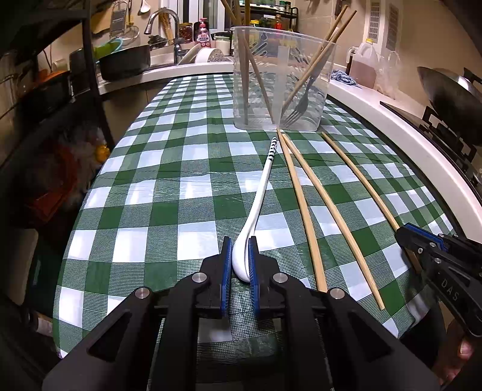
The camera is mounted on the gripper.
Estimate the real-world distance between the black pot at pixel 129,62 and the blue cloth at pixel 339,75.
29.0 inches.
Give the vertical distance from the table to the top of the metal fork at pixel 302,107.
2.9 inches.
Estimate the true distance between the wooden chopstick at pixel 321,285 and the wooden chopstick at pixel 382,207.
4.9 inches.
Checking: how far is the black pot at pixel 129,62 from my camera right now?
17.2 inches.
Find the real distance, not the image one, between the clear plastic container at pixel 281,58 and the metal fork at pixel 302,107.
3.2 inches.
